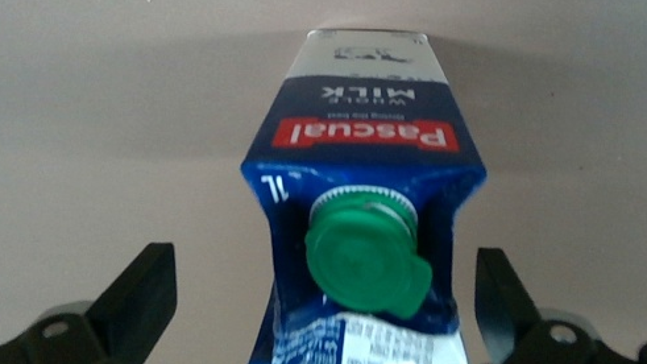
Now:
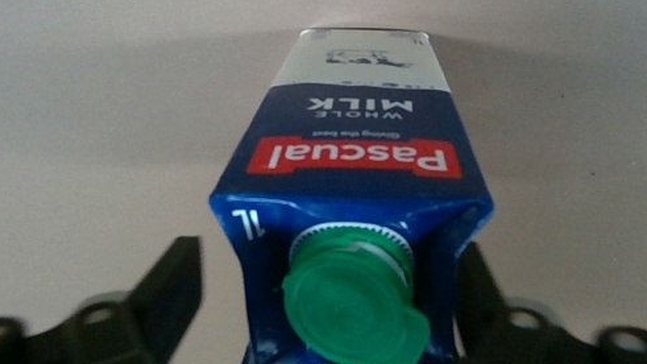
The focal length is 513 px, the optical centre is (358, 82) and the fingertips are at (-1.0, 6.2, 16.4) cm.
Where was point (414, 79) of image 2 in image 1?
[415, 73]
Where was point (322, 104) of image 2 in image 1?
[333, 92]
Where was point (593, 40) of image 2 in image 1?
[580, 42]
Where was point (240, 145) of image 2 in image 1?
[263, 125]
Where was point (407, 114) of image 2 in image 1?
[410, 100]
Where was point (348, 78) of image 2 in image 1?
[356, 71]
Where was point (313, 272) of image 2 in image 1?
[331, 228]
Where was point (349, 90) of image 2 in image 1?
[358, 81]
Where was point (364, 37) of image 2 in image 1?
[368, 37]
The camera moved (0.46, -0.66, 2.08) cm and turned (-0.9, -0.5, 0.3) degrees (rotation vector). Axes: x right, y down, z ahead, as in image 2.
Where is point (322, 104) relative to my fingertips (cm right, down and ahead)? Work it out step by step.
Match in image 1: (333, 92)
Lens distortion: small
With the camera's turn undone = (333, 92) rotated by (0.9, 0.5, -0.3) degrees = (338, 84)
Disparity in y = 84 - 104 = -20 px
Pixels from centre = 84 - 82 = 2 px
Depth = (focal length * move down - pixels from centre * move ahead) / disparity = (513 * (-0.66) - 2 * 2.08) / (-20) = (-338.58 - 4.16) / (-20) = -342.74 / (-20) = 17.1 cm
Right of the camera = (x - centre x) * depth / focal length = (322 - 358) * 17.1 / 513 = -1.2 cm
Down from the camera = (y - centre y) * depth / focal length = (104 - 82) * 17.1 / 513 = 0.7 cm
Offset = (right, down, depth) - fingertips = (-1.2, 0.7, 17.1) - (-1.0, 6.2, 16.4) = (-0.2, -5.5, 0.7) cm
Would closing now pinch that exact spot? no
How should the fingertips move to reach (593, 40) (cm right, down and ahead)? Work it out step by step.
Match in image 1: (580, 42)
Lens distortion: small
With the camera's turn undone = (580, 42) rotated by (0.9, 0.5, -0.3) degrees = (585, 33)
Disparity in x = 585 - 593 = -8 px, too small to triangulate
Estimated depth: about 30.1 cm
Right of the camera = (x - centre x) * depth / focal length = (593 - 358) * 30.1 / 513 = 13.8 cm
Down from the camera = (y - centre y) * depth / focal length = (40 - 82) * 30.1 / 513 = -2.5 cm
Offset = (right, down, depth) - fingertips = (13.8, -2.5, 30.1) - (-1.0, 6.2, 16.4) = (14.8, -8.7, 13.7) cm
Would closing now pinch that exact spot? no
